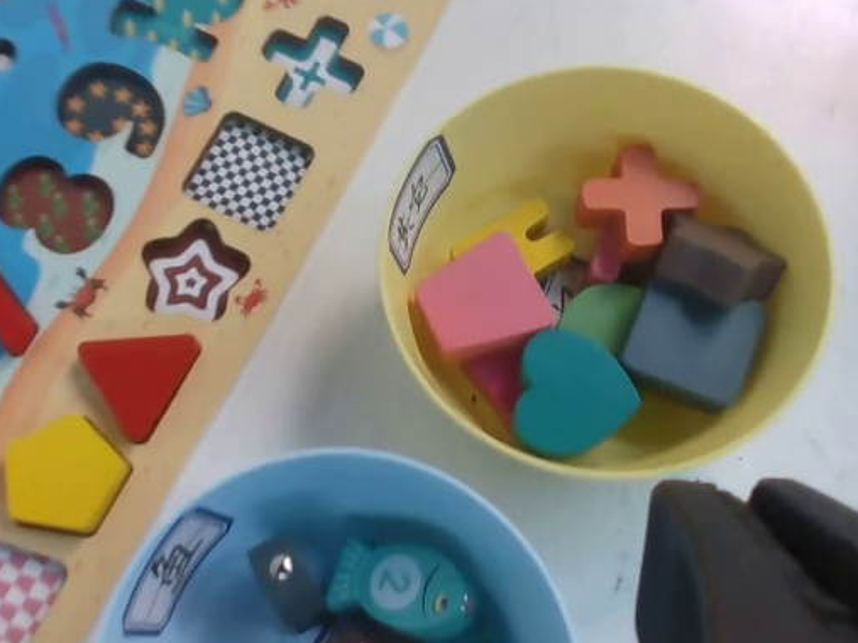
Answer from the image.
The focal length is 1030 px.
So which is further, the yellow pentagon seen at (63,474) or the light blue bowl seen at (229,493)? The farther one is the yellow pentagon.
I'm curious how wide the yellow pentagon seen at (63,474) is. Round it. Best guess: 3 cm.
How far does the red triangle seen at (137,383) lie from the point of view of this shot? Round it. 31 cm from the camera.
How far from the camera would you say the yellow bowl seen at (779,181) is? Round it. It's about 27 cm away.
